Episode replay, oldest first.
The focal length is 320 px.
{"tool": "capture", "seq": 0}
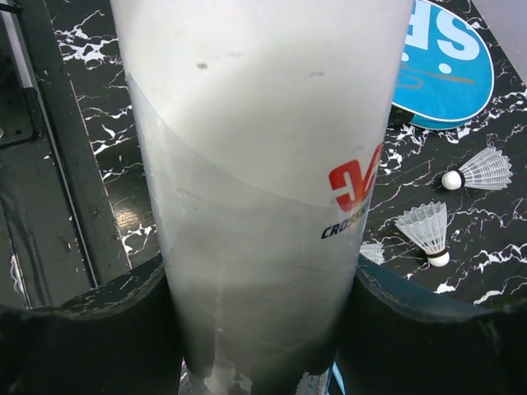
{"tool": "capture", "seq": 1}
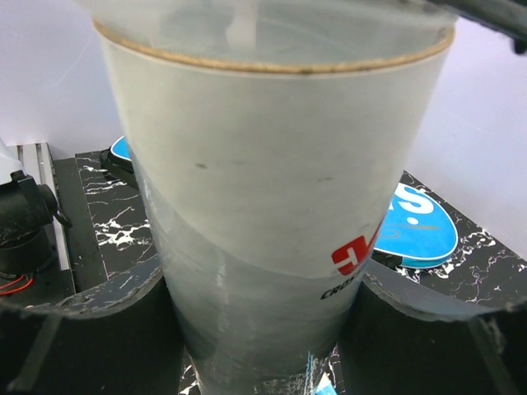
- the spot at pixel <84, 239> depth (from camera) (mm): 492
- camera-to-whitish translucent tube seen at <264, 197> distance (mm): 54
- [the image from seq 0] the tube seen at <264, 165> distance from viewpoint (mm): 61
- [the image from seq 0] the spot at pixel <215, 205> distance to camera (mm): 66
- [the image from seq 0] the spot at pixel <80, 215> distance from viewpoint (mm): 374
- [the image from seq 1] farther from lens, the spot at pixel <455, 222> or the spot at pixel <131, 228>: spot at pixel <455, 222>
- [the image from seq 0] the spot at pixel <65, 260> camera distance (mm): 348
